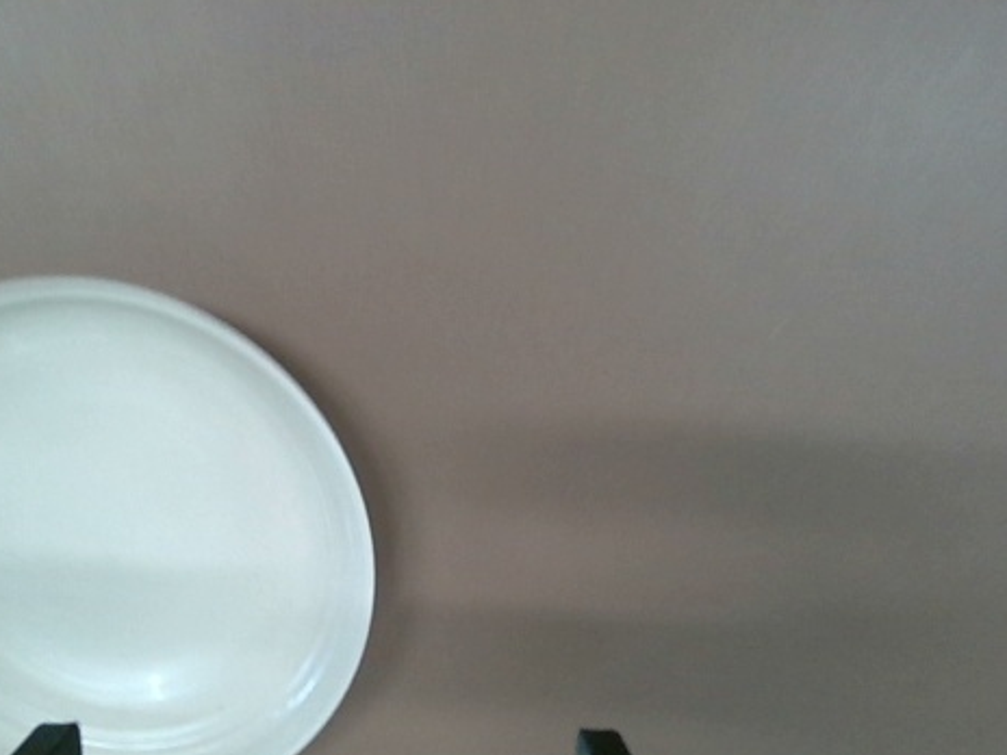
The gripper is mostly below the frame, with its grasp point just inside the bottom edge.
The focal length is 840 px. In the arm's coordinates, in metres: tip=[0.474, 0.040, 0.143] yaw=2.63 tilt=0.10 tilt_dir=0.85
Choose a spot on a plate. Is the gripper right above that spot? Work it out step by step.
Plate: at (79, 510)
Going straight down, the gripper lands at: (364, 538)
Offset right in the picture ≈ -0.107 m
Offset up in the picture ≈ 0.004 m
Picture right, in the arm's axes = (cos(yaw), sin(yaw)) = (cos(2.63), sin(2.63)) = (-0.872, 0.490)
Picture up, in the arm's axes = (-sin(yaw), cos(yaw)) = (-0.490, -0.872)
Move = offset right * picture right + offset up * picture up = -0.107 * (-0.872, 0.490) + 0.004 * (-0.490, -0.872) = (0.091, -0.056) m
Target = tip + move = (0.474, 0.040) + (0.091, -0.056) = (0.565, -0.016) m
Length of the move = sqrt(0.091^2 + (-0.056)^2) = 0.107 m
Lined up (within 0.02 m)? 0.107 >= 0.02, so no
